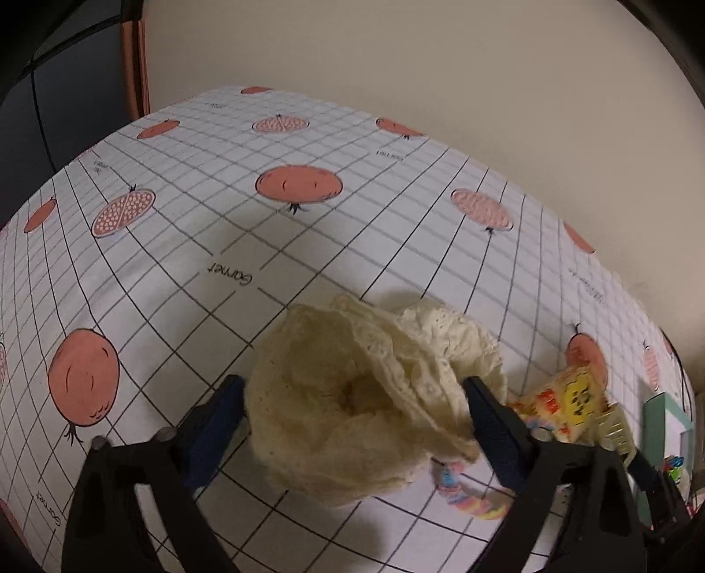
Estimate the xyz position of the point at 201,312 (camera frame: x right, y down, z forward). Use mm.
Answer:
(-82, 5, 133)

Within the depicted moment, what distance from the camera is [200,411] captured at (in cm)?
7.4

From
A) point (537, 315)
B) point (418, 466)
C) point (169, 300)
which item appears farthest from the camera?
point (537, 315)

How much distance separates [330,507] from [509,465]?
0.077 meters

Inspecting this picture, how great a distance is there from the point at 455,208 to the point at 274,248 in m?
0.165

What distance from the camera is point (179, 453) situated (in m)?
0.056

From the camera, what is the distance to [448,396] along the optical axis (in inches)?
3.43

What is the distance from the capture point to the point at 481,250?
0.199 meters

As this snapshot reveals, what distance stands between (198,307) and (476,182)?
0.300 meters

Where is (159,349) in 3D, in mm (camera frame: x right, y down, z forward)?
(-102, 25, 117)

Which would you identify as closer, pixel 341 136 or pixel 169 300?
pixel 169 300

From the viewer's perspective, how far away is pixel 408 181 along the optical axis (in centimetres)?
23.6

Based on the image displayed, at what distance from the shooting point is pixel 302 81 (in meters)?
0.364

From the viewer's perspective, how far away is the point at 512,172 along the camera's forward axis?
0.301 metres

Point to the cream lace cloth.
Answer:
(366, 406)

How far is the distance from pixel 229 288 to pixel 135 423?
0.308 feet

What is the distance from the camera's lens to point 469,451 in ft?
0.268

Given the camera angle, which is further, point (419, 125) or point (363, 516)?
point (419, 125)
